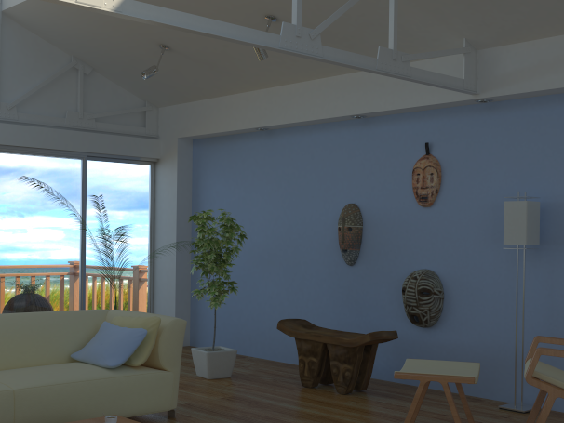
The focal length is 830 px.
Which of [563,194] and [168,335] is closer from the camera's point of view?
[168,335]

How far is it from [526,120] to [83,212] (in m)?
4.43

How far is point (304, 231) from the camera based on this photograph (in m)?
7.55

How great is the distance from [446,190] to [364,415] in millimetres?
1950

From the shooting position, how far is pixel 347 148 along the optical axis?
7.21 meters

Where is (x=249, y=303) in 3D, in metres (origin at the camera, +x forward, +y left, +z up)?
(8.05, 0.32, -0.90)

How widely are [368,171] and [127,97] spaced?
9.90 feet

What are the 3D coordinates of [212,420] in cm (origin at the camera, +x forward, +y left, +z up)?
(521, 44, -134)

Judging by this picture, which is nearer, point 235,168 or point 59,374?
point 59,374

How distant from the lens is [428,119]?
6.60 m

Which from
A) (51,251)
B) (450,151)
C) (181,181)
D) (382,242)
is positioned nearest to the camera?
(450,151)

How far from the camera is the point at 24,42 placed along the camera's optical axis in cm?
790

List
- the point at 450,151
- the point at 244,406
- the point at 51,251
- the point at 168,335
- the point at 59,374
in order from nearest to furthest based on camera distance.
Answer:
1. the point at 59,374
2. the point at 168,335
3. the point at 244,406
4. the point at 450,151
5. the point at 51,251

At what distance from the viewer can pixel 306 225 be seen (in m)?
7.53

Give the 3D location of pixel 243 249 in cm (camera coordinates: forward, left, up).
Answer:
(815, 38, -38)

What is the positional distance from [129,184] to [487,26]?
435 centimetres

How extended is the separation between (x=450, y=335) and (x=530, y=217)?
1198 millimetres

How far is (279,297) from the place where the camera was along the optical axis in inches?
305

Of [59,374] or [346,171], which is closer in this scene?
[59,374]

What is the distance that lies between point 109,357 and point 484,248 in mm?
2896

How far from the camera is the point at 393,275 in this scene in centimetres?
680

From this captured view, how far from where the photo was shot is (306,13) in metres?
6.23

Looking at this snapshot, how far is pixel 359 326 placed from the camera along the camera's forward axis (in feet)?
23.1
